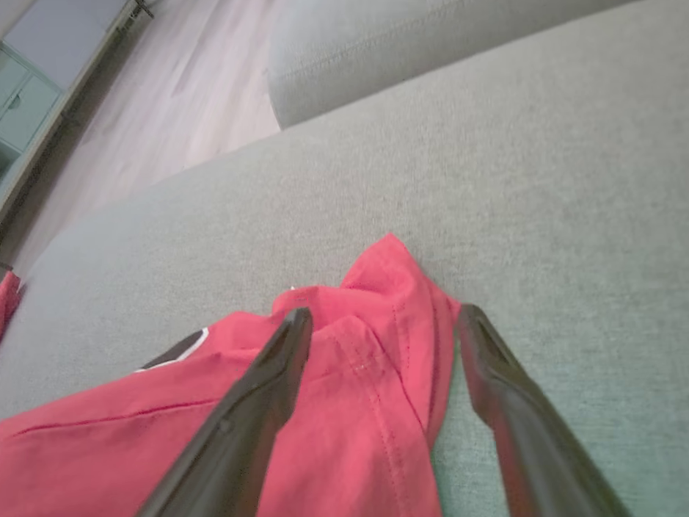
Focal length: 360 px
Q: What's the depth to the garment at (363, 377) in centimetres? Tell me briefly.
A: Somewhere near 15.1 cm.
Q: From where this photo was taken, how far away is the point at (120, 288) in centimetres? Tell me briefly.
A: 35.3 cm from the camera.
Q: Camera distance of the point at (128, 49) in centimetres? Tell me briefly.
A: Around 256.0 cm.
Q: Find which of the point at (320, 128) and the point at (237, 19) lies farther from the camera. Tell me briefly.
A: My answer is the point at (237, 19).
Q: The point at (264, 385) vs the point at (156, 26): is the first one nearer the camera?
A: Yes.
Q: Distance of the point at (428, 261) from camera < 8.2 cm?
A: No.
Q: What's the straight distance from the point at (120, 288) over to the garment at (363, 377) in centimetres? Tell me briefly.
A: The distance is about 29.7 cm.
